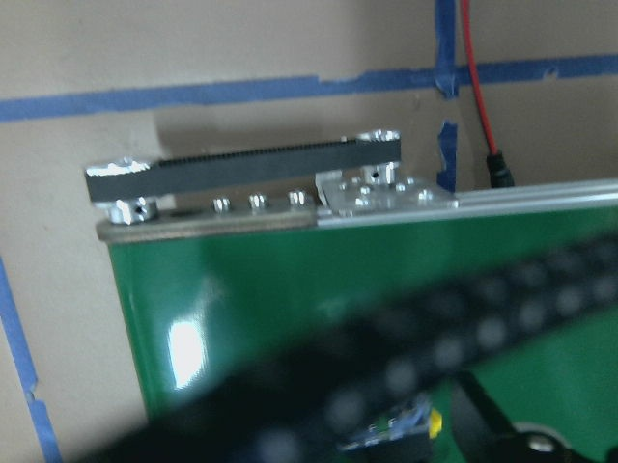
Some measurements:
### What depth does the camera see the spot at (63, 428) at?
The spot at (63, 428) sits about 26.5 centimetres away.

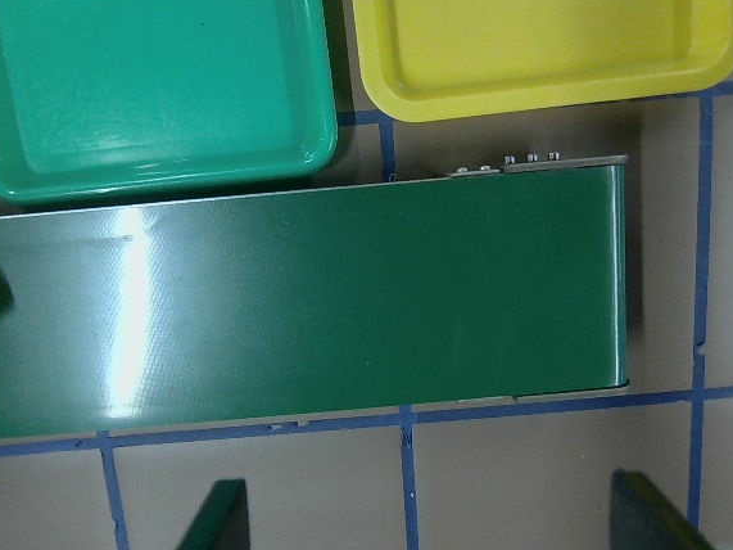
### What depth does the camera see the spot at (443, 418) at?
The spot at (443, 418) sits about 48.1 centimetres away.

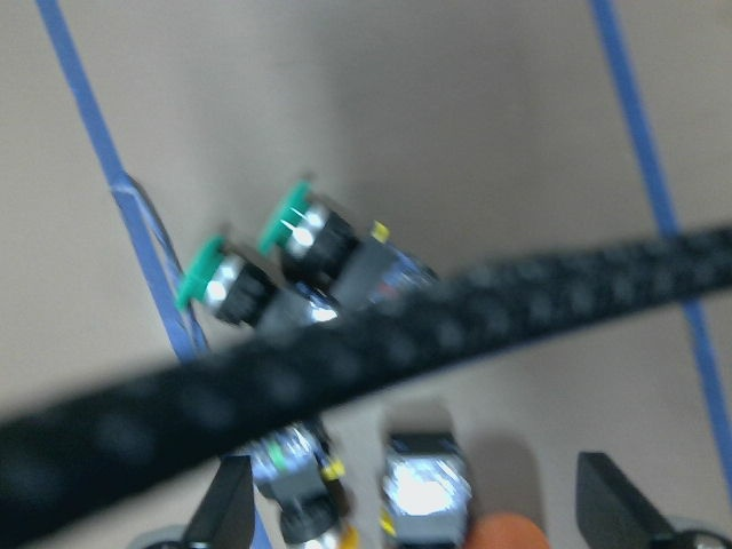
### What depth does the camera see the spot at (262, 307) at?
The spot at (262, 307) sits about 25.9 centimetres away.

